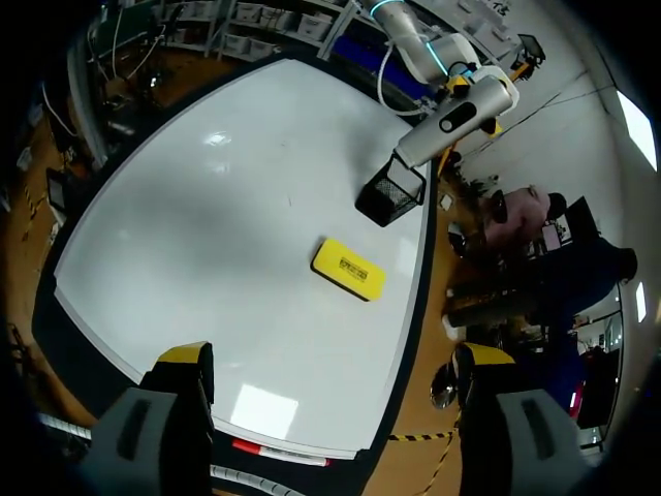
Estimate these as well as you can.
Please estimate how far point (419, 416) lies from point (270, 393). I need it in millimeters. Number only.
1475
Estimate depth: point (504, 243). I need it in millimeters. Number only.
1350
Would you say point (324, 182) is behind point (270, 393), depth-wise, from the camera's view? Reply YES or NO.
YES
